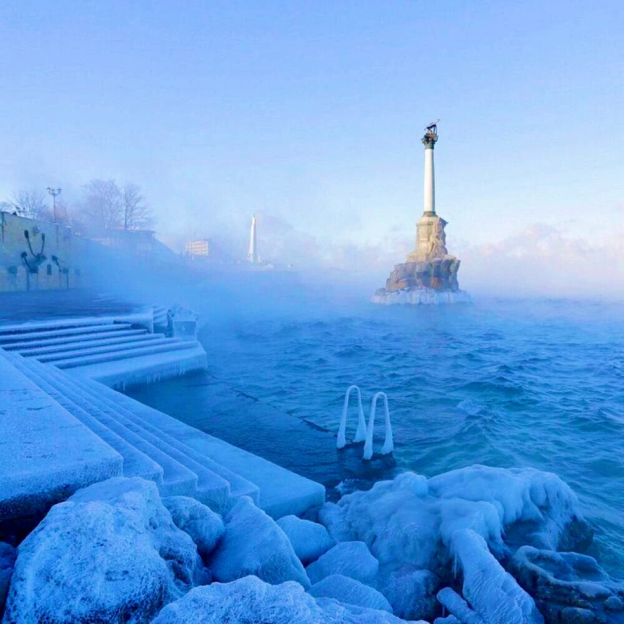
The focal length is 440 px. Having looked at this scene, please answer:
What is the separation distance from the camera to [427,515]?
384cm

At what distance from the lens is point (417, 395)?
36.4 feet

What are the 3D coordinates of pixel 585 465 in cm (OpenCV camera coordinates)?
(438, 246, 699)

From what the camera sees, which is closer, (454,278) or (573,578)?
(573,578)

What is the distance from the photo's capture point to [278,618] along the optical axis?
1.72 meters

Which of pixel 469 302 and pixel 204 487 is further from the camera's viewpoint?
pixel 469 302

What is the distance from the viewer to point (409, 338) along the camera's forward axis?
24234 millimetres

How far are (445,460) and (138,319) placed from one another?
29.7 ft

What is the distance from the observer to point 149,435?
498cm

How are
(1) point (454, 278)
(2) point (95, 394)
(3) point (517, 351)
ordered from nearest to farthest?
(2) point (95, 394) → (3) point (517, 351) → (1) point (454, 278)

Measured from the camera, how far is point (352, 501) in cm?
443

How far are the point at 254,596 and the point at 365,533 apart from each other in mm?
2288

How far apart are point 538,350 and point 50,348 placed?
1935 cm

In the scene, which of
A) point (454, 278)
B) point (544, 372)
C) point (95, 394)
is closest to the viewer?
point (95, 394)

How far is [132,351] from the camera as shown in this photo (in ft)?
34.8

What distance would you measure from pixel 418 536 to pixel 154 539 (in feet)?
7.33

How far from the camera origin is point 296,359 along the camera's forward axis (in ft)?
52.8

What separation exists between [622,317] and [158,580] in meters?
47.3

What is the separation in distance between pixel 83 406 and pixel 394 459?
4475mm

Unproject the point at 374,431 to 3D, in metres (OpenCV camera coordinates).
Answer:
(1.15, 2.22, 8.11)

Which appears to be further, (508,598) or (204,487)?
(204,487)

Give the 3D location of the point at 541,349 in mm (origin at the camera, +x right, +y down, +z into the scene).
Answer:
(10729, 1761, 20344)

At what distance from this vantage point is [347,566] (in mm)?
3182
